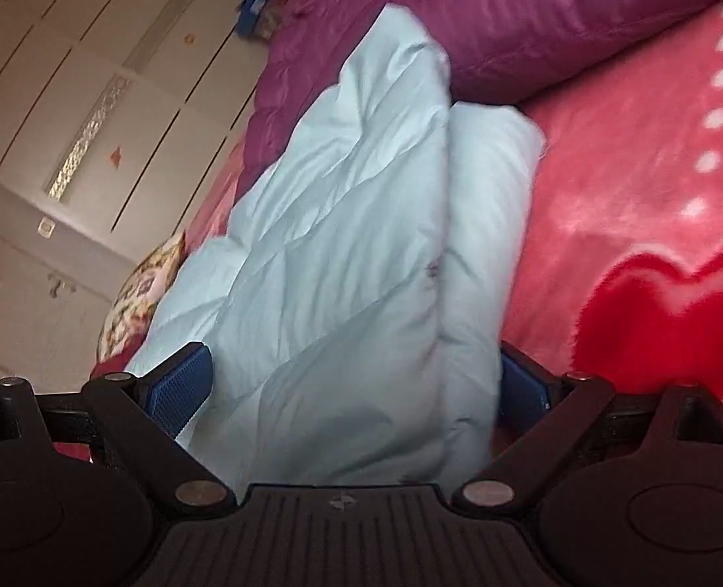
| the point at x=254, y=9 camera depth | 7.3 feet. |
| the point at x=234, y=107 distance to camera | 8.3 feet. |
| camera-to-point at x=8, y=117 distance | 6.7 feet. |
| the point at x=582, y=222 camera distance | 0.6 feet. |
| the point at x=18, y=150 depth estimate | 6.8 feet. |
| estimated 3D distance, the point at x=8, y=117 to the point at x=254, y=9 | 4.8 feet. |
| spatial distance the point at x=18, y=150 to the point at x=176, y=214 | 3.2 feet. |
